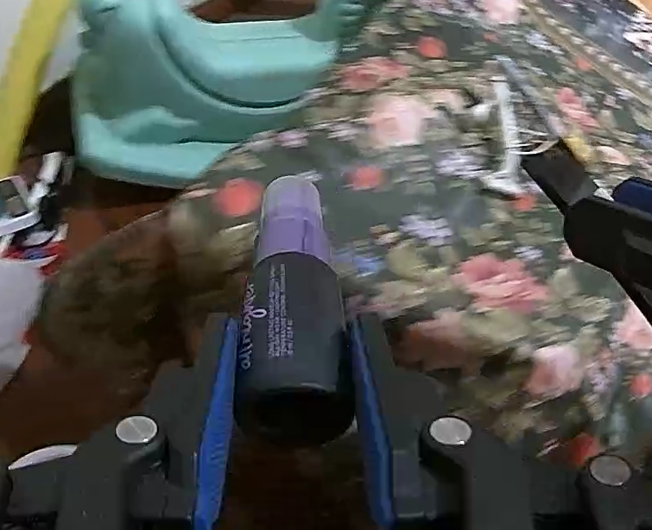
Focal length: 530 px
(1) Would you say the surface at (167, 511) lies more than 0.04 m from where the camera is? Yes or no?
Solution: Yes
(2) Point to the teal plastic toy seat, then give the depth in m.
Solution: (190, 72), 0.72 m
(3) Work out how far the surface at (503, 266) is from the camera's viewpoint. In m, please.
Solution: 0.32 m
